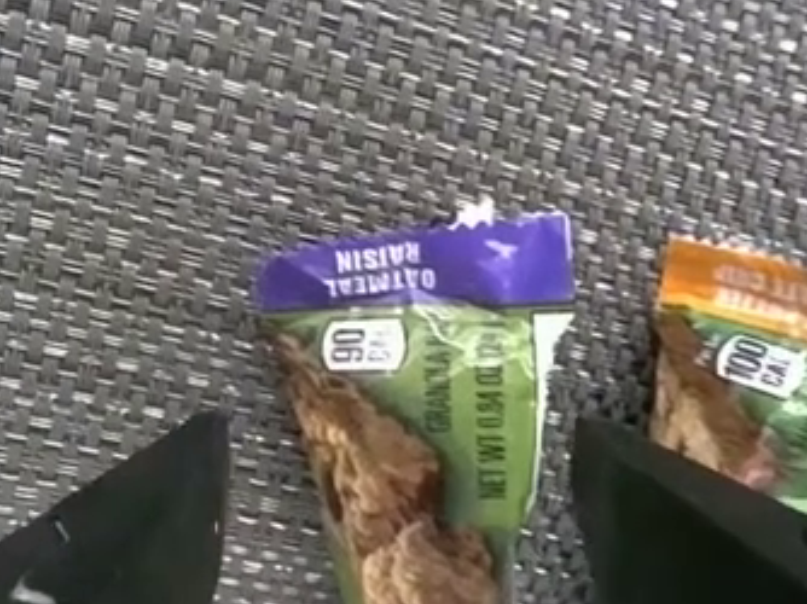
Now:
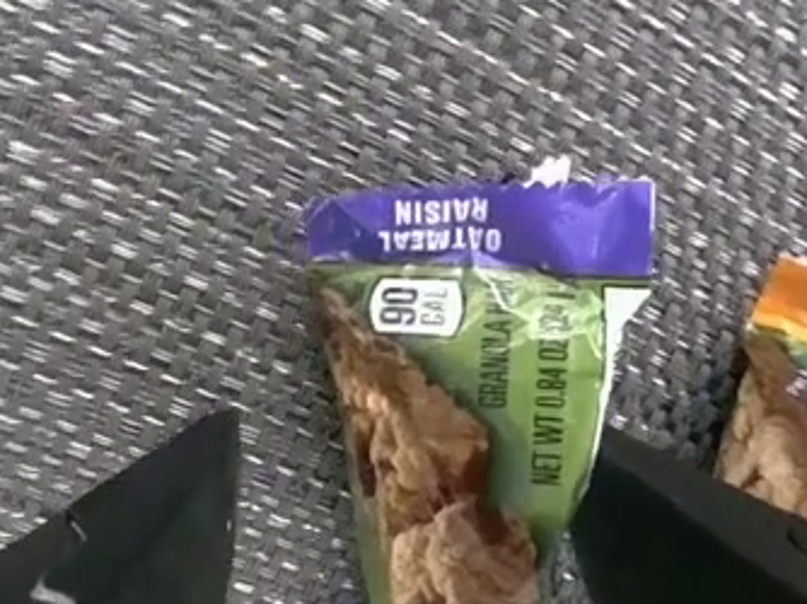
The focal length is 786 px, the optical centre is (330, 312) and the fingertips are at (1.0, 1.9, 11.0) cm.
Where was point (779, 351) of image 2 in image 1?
[684, 326]
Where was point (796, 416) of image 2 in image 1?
[705, 386]
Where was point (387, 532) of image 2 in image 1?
[357, 554]
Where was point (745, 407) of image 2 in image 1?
[663, 384]
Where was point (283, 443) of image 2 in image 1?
[242, 495]
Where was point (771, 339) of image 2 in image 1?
[678, 315]
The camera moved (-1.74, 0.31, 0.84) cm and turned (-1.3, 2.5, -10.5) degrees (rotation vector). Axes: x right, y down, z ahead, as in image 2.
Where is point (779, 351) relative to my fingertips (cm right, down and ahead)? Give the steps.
Match in image 1: (684, 326)
Lens distortion: small
Without the rotation = (684, 326) rotated by (1.3, -2.5, 10.5) degrees = (637, 368)
Parallax in x = 637 − 779 = -142 px
Pixels from centre = 637 − 330 = 307 px
Depth = (focal length × move right − pixels from centre × move ahead) ÷ parallax = (786 × (-1.74) − 307 × 0.84) ÷ (-142) = (-1367.64 − 257.88) ÷ (-142) = -1625.52 ÷ (-142) = 11.4 cm
Right of the camera = (x − centre x) × depth ÷ focal length = (779 − 330) × 11.4 ÷ 786 = 6.5 cm
Down from the camera = (y − centre y) × depth ÷ focal length = (351 − 312) × 11.4 ÷ 786 = 0.6 cm
Offset = (right, down, depth) − fingertips = (6.5, 0.6, 11.4) − (1.0, 1.9, 11.0) = (5.5, -1.3, 0.4) cm
If I closed now, would that point be between the fingertips? no
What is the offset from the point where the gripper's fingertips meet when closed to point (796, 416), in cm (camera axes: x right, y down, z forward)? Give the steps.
Match in image 1: (705, 386)
Lens distortion: small
Without the rotation = (705, 386) rotated by (1.3, -2.5, 10.5) degrees = (645, 429)
Parallax in x = 645 − 796 = -151 px
Pixels from centre = 645 − 330 = 315 px
Depth = (focal length × move right − pixels from centre × move ahead) ÷ parallax = (786 × (-1.74) − 315 × 0.84) ÷ (-151) = (-1367.64 − 264.6) ÷ (-151) = -1632.24 ÷ (-151) = 10.8 cm
Right of the camera = (x − centre x) × depth ÷ focal length = (796 − 330) × 10.8 ÷ 786 = 6.4 cm
Down from the camera = (y − centre y) × depth ÷ focal length = (416 − 312) × 10.8 ÷ 786 = 1.4 cm
Offset = (right, down, depth) − fingertips = (6.4, 1.4, 10.8) − (1.0, 1.9, 11.0) = (5.4, -0.5, -0.2) cm
If I closed now, would that point be between the fingertips? no
